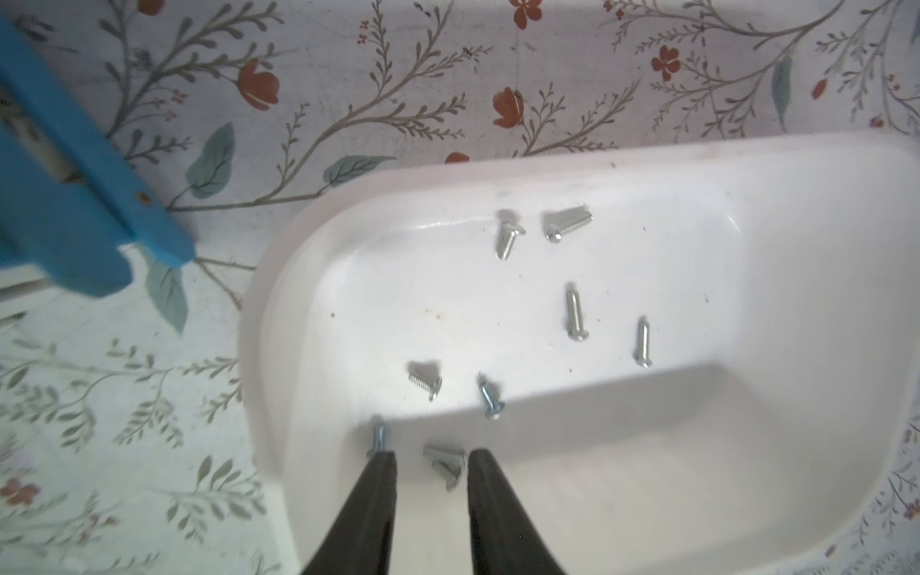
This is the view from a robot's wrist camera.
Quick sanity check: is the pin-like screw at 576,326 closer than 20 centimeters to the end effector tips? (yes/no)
Yes.
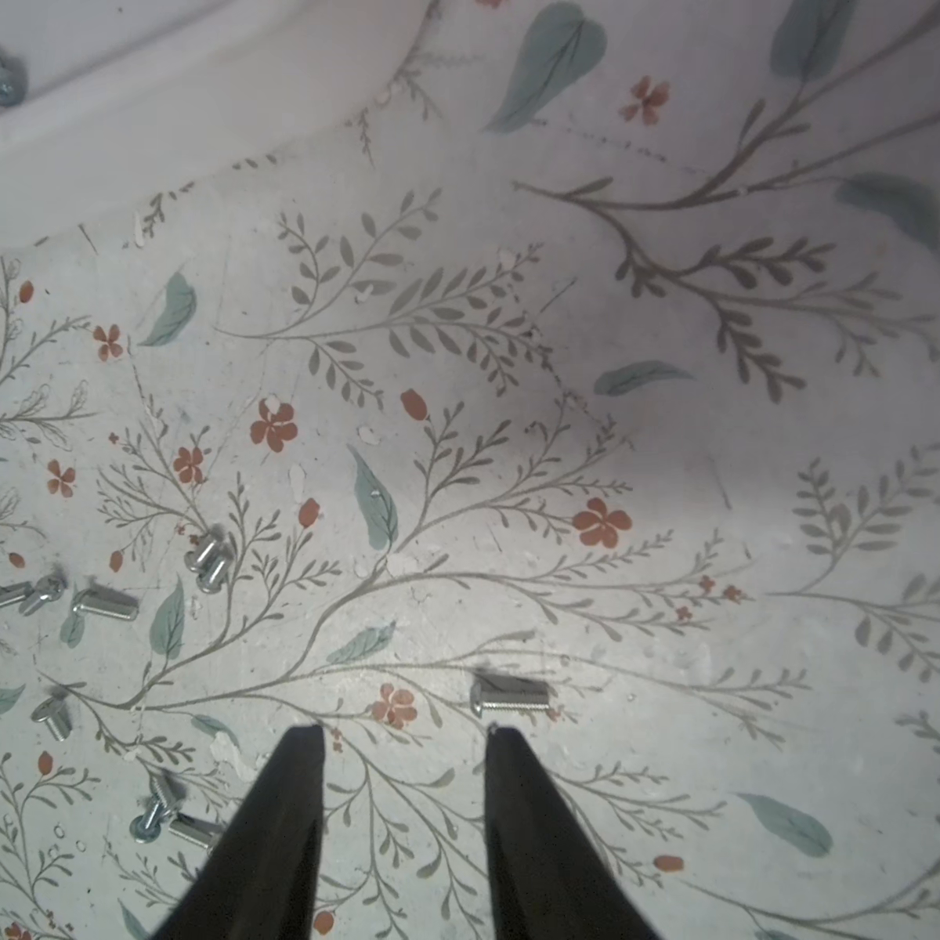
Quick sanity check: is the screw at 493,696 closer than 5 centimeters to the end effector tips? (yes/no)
No.
